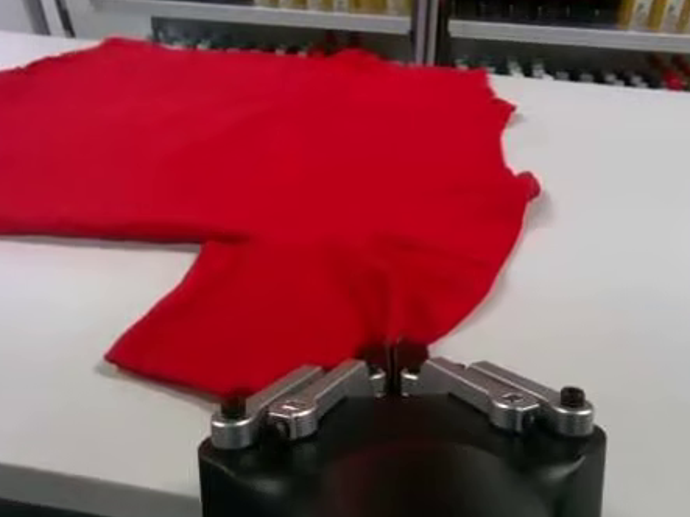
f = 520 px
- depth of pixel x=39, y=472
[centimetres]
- 21 centimetres
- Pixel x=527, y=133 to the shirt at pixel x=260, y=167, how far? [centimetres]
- 25 centimetres
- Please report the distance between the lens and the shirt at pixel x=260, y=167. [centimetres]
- 41 centimetres
